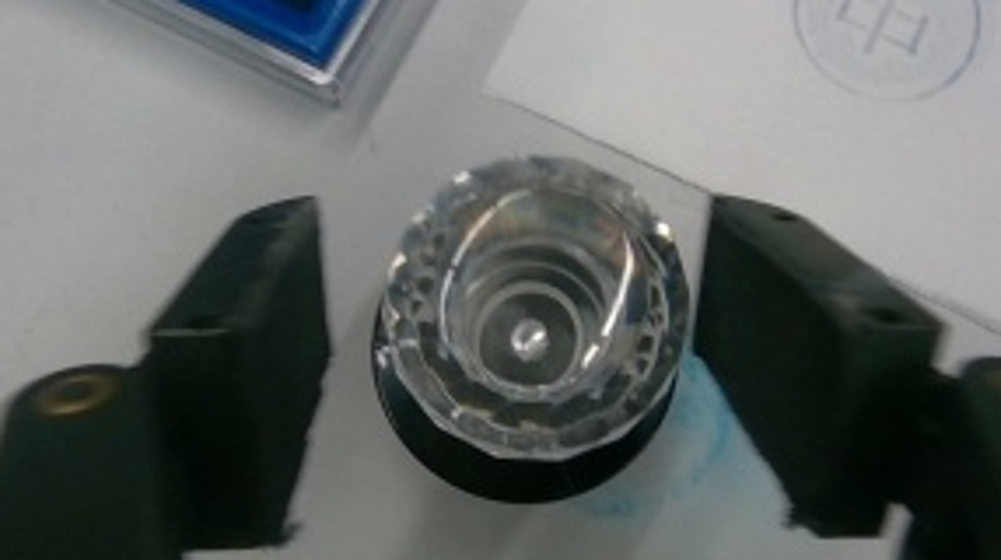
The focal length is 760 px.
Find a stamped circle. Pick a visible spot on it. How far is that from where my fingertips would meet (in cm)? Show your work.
Where the fingertips would meet: pixel (506, 272), depth ≈ 10.8 cm
Stamped circle: pixel (887, 12), depth ≈ 16.2 cm
Forward = object depth - fingertip depth = 16.2 - 10.8 = 5.4 cm
Right of the fingertips ≈ 8.4 cm
Down from the fingertips ≈ -5.9 cm
Straight-line distance = sqrt(forward^2 + right^2 + down^2) = sqrt(5.4^2 + 8.4^2 + (-5.9)^2) = 11.6 cm
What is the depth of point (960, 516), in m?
0.067
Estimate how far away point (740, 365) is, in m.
0.100
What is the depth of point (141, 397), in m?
0.076
